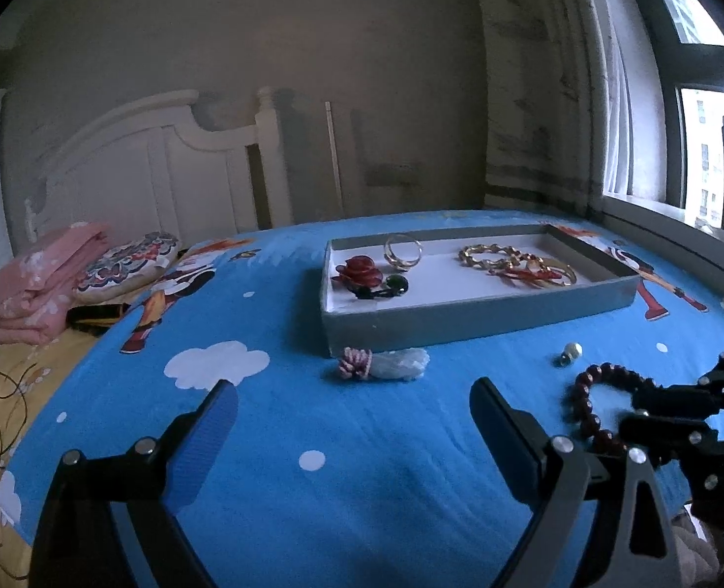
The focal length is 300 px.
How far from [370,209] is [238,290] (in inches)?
30.89

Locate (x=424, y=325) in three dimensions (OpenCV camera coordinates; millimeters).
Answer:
(40, 20, 191)

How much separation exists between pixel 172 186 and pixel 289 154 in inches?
17.93

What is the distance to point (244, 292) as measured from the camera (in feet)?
1.029

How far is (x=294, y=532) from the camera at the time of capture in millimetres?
93

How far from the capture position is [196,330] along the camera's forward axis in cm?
24.9

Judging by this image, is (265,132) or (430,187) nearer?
(265,132)

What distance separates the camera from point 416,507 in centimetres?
10.2

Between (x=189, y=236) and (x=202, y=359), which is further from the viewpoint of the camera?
(x=189, y=236)

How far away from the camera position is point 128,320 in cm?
27.7

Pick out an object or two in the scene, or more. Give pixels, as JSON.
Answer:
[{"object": "window sill", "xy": [675, 233]}]

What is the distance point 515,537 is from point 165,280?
0.454m

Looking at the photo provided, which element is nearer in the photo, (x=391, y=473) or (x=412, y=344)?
(x=391, y=473)

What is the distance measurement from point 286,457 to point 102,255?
96.9cm

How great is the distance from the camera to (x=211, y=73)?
0.768 metres

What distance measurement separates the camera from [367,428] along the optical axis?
14.4cm

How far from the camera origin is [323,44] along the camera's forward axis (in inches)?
30.36

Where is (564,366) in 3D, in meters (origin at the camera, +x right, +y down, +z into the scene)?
(0.133, 0.047, 0.163)
